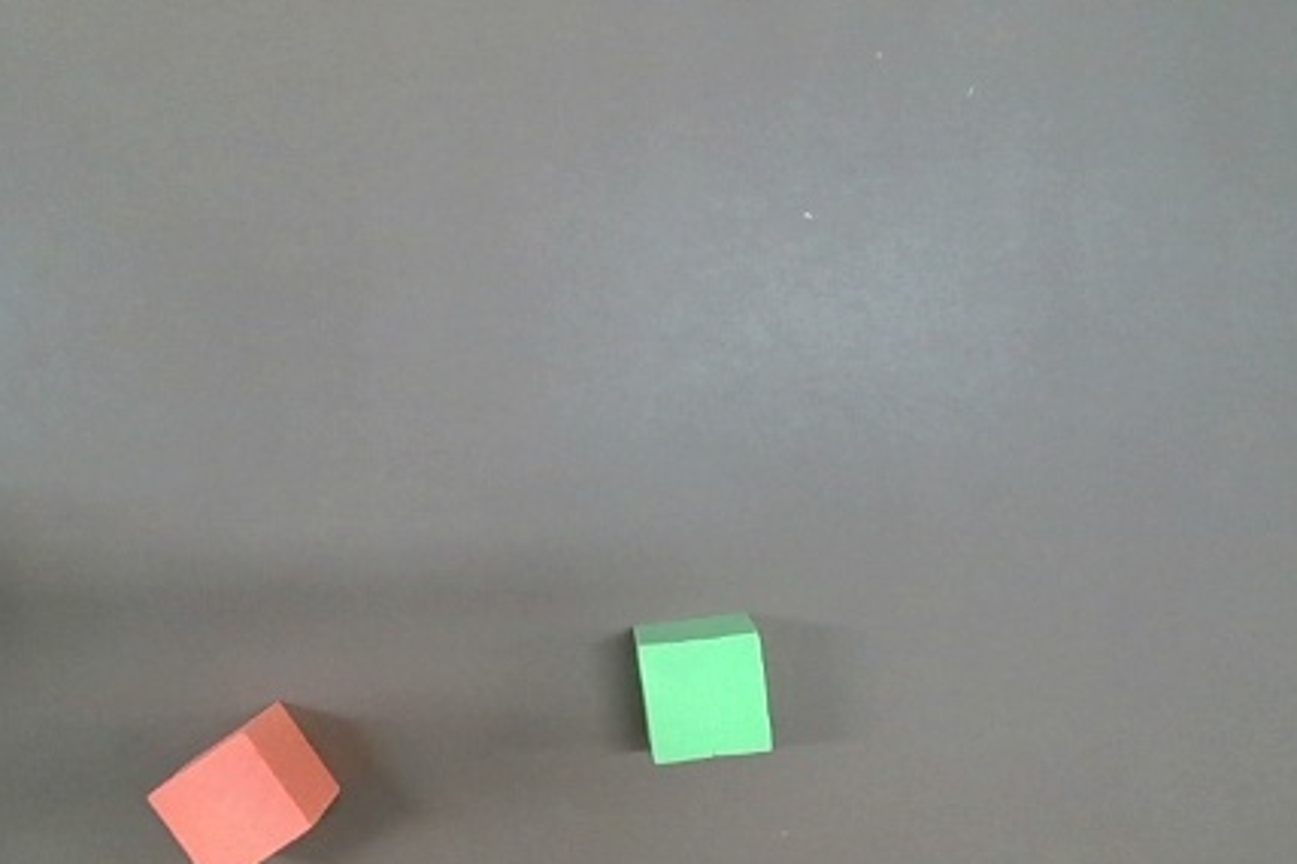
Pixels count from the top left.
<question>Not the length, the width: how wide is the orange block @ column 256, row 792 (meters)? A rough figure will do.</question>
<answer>0.08 meters</answer>
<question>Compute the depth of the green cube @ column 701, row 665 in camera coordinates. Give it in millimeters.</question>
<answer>563 millimeters</answer>
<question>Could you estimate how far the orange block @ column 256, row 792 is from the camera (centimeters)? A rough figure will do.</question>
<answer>58 centimeters</answer>
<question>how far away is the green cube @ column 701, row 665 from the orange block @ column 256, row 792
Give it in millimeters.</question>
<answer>229 millimeters</answer>
